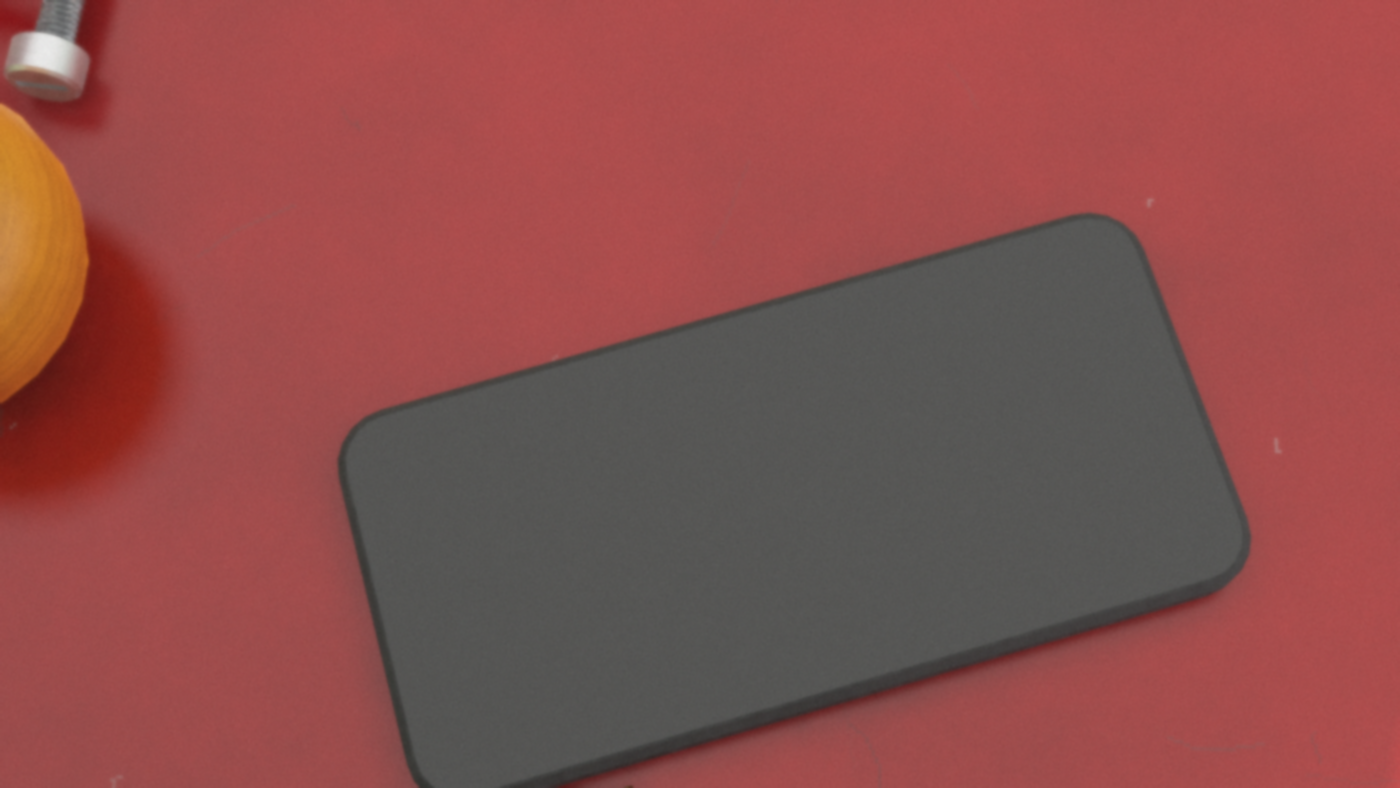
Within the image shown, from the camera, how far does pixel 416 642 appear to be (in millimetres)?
353

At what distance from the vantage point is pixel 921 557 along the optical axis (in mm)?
354

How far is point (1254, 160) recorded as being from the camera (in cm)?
38.4

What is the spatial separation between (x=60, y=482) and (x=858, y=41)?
179 mm

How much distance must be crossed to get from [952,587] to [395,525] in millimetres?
102

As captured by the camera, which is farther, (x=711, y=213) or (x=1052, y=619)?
(x=711, y=213)

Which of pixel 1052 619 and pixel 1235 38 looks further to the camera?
pixel 1235 38

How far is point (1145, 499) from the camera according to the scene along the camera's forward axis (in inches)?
14.01

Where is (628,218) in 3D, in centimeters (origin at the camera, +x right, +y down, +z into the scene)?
(-1.4, -3.5, 38.5)

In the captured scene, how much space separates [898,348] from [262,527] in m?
0.124

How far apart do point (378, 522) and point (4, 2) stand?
14.2 centimetres

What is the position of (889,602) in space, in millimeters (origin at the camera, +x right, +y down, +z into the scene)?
(34, 38, 352)

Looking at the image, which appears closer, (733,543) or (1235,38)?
(733,543)

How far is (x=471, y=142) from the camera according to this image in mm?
391

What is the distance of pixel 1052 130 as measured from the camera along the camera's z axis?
0.387 m

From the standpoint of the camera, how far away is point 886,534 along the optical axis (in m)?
0.356

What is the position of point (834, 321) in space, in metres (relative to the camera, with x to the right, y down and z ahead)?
(0.025, -0.014, 0.368)

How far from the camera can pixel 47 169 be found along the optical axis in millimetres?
350

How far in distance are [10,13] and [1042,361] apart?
0.222 m

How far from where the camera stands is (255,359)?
0.379m
